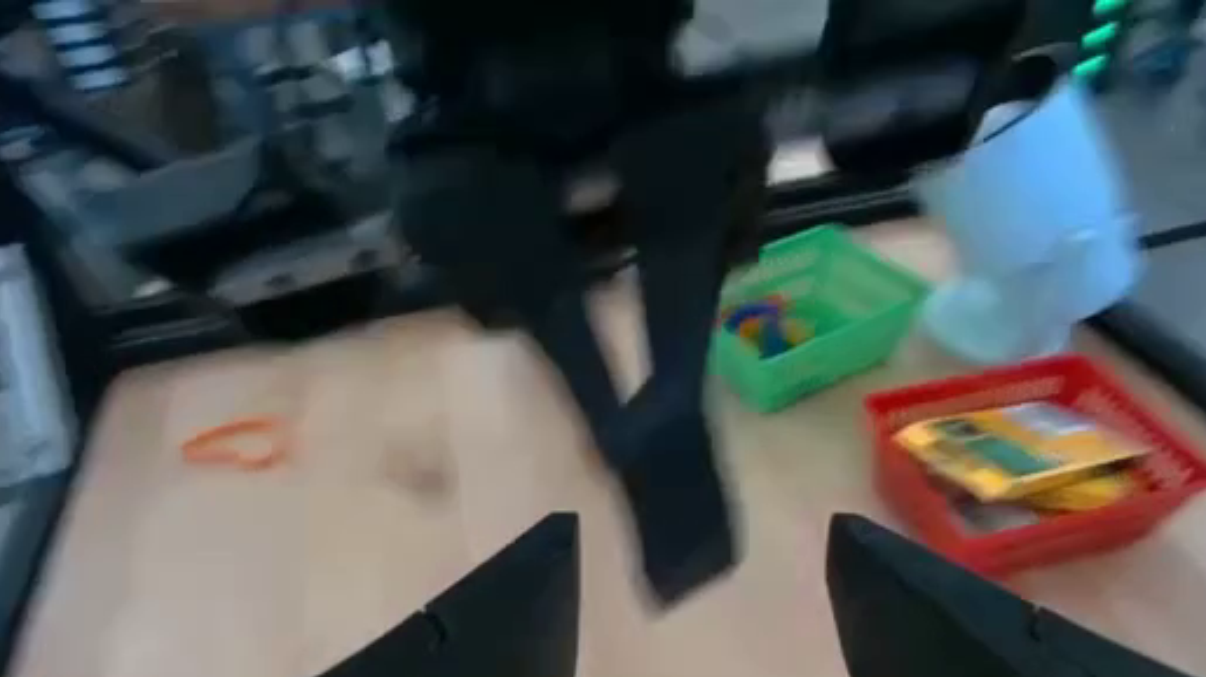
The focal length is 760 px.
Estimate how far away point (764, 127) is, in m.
0.154
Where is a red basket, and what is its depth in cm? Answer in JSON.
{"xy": [1064, 378], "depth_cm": 46.2}
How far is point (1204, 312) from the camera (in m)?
1.998
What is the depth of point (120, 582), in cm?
42.4
